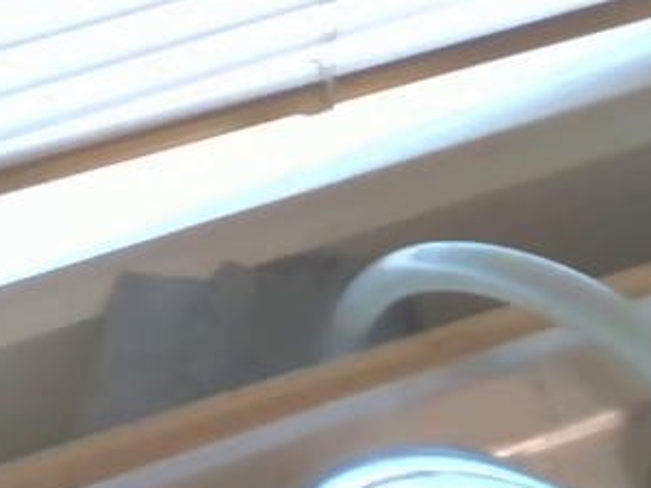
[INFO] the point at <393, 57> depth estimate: 50.2 cm.
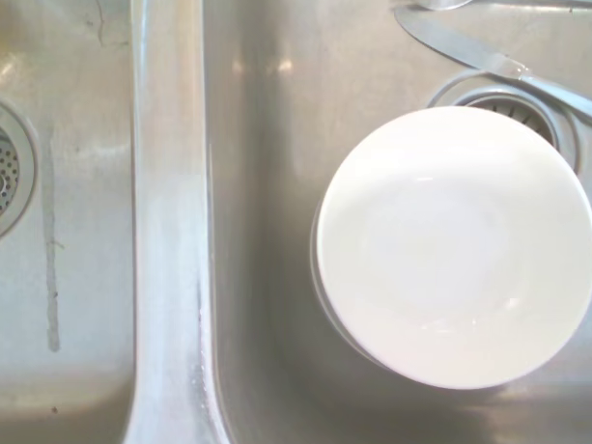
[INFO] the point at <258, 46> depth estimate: 42.8 cm.
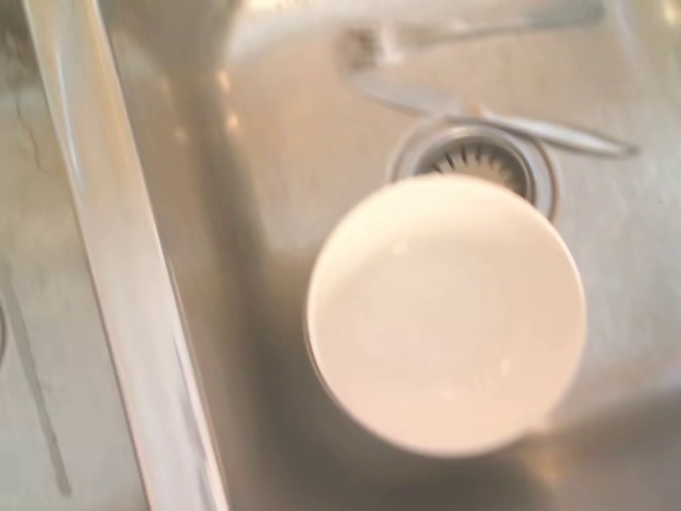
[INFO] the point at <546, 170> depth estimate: 46.4 cm.
